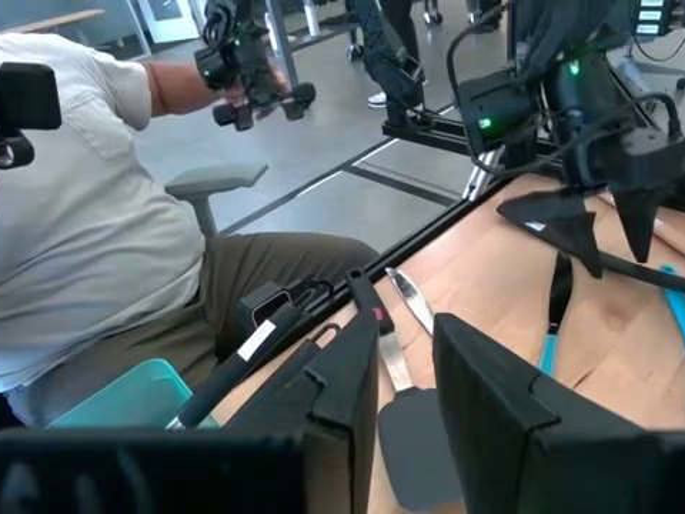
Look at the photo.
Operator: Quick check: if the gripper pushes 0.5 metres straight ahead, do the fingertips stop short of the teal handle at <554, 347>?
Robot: no
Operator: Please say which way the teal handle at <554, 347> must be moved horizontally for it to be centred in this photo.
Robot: left
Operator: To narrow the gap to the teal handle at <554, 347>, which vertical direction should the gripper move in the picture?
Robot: down
